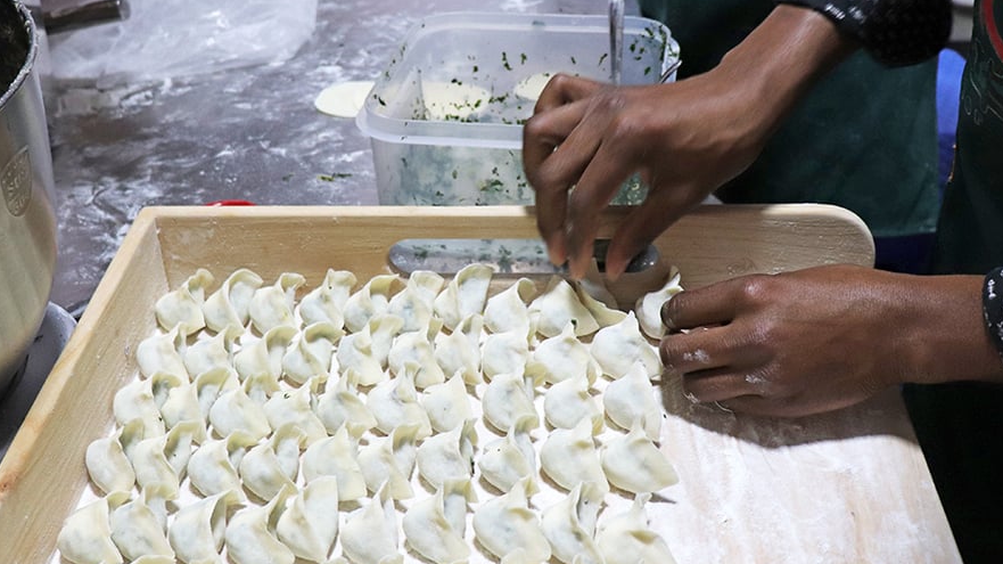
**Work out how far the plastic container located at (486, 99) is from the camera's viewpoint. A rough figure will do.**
Looks like 115 cm.

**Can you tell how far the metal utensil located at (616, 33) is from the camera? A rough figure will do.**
About 104 cm.

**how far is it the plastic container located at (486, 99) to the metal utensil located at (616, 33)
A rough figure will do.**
Around 14 cm.

